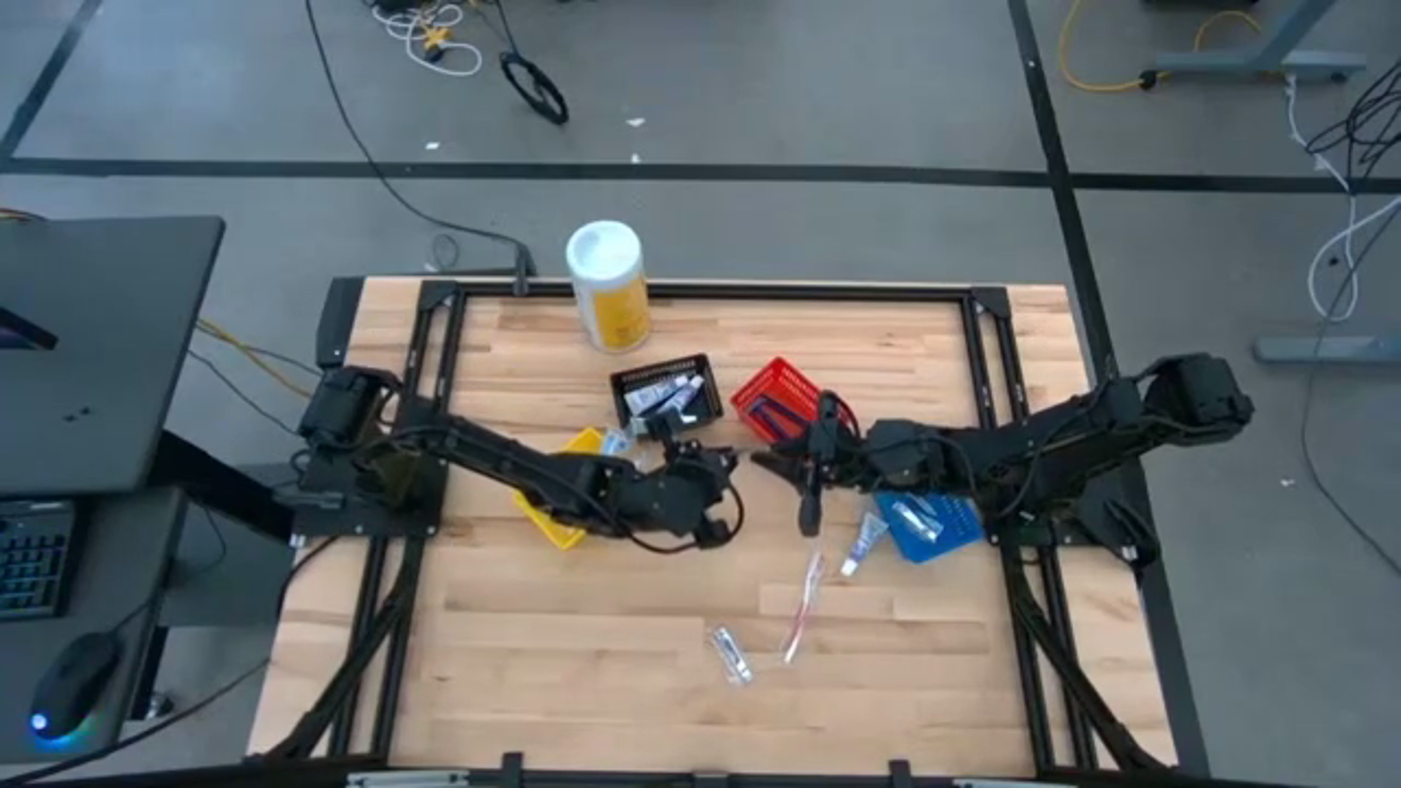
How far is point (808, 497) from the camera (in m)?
0.817
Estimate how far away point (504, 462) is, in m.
0.716
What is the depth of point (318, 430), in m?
0.673
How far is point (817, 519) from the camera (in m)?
0.810
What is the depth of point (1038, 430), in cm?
74.4
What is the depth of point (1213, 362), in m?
0.684
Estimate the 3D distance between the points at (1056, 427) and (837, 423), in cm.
22.7
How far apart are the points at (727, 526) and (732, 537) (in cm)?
1.4
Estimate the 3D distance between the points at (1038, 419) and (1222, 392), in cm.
16.3
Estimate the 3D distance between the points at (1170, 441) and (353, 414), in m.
0.810
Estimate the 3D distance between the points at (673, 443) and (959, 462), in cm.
33.9
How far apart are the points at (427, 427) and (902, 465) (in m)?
0.485
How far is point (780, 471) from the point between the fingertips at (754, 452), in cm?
4.2
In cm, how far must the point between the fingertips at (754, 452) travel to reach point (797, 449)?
5.6
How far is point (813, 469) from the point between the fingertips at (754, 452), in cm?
8.1
